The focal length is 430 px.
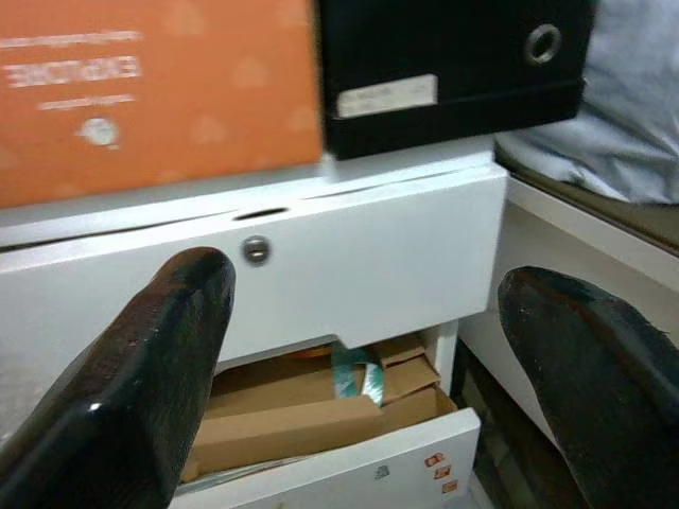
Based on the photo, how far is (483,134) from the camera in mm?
324

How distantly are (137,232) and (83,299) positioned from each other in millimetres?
59

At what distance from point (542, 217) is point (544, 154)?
0.077 metres

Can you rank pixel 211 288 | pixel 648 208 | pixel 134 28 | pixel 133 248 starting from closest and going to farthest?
1. pixel 211 288
2. pixel 134 28
3. pixel 133 248
4. pixel 648 208

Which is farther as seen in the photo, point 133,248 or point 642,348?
point 133,248

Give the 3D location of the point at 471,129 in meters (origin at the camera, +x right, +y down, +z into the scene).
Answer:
(0.095, -0.091, 0.319)

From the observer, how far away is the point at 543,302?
8.3cm

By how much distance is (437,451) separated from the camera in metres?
0.480

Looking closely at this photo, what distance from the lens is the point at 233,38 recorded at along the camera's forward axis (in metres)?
0.251

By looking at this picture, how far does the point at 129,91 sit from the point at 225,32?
65 millimetres

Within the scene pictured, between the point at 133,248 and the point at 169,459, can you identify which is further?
the point at 133,248

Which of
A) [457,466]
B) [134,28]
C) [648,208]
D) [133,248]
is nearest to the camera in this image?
[134,28]

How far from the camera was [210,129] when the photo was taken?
0.901 feet

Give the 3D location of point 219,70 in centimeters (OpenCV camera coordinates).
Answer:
(-7.4, -10.9, 25.8)

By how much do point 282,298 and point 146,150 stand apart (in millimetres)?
143

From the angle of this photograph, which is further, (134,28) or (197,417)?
(134,28)

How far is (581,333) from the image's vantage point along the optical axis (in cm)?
7.1

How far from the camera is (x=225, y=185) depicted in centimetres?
30.1

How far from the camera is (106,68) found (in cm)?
24.3

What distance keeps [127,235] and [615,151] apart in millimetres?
380

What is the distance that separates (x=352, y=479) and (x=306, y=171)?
1.112 feet

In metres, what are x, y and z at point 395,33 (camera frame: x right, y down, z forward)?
(0.032, -0.136, 0.266)

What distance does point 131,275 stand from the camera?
291 mm
